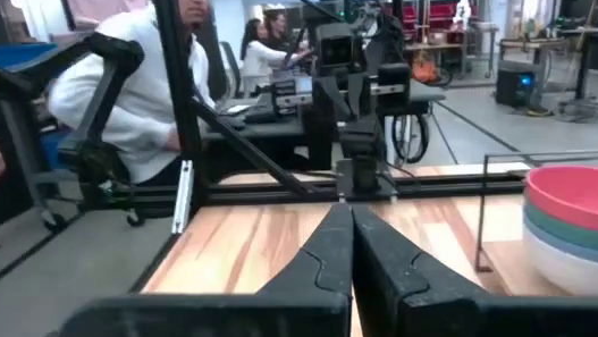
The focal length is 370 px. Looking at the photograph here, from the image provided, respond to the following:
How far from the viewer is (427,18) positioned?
500.6 centimetres

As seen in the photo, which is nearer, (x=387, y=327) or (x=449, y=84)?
(x=387, y=327)

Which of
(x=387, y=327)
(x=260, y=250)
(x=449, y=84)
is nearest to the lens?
(x=387, y=327)

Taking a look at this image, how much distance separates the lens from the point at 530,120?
4203 millimetres

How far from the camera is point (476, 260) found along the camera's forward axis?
56.0 centimetres

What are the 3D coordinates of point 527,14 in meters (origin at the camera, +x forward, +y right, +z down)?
(4.727, 3.055, -2.068)

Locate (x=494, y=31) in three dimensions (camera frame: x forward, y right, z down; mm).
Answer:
(4858, 2666, -1875)

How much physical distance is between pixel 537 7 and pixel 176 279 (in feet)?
18.89

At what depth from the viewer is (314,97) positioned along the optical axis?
0.48 meters

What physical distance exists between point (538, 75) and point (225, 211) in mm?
5057

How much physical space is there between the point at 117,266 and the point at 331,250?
246.2cm

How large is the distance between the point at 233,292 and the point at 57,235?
2.64 m

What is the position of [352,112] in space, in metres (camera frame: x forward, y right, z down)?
(0.451, 0.066, -0.068)

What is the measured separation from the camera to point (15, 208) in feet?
9.67

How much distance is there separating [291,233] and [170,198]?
32.1 centimetres

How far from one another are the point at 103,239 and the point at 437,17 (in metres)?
4.82

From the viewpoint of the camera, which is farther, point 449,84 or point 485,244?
point 449,84

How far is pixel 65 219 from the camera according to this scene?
2884 millimetres

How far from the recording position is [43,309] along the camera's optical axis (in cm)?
192.1

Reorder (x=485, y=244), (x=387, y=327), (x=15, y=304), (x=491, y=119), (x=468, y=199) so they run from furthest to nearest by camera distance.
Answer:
(x=491, y=119), (x=15, y=304), (x=468, y=199), (x=485, y=244), (x=387, y=327)

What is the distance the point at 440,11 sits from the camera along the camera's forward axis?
4.97 metres

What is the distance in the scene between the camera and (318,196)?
80.3 centimetres

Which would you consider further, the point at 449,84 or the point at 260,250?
the point at 449,84
